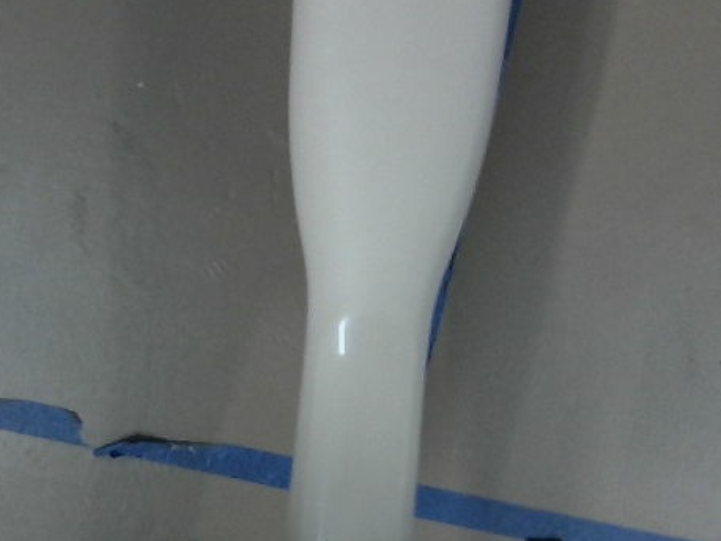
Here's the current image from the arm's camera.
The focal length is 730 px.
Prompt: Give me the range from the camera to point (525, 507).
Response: About 202 millimetres.

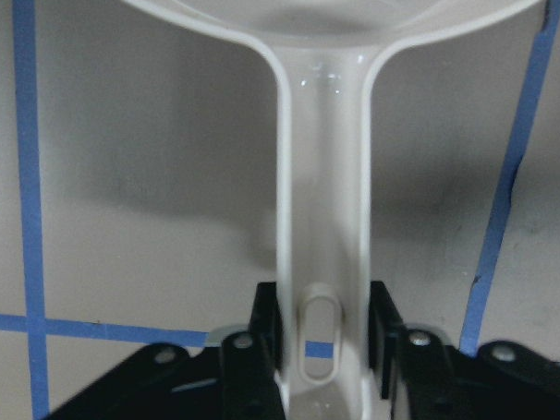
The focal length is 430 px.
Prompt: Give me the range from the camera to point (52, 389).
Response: About 239 millimetres.

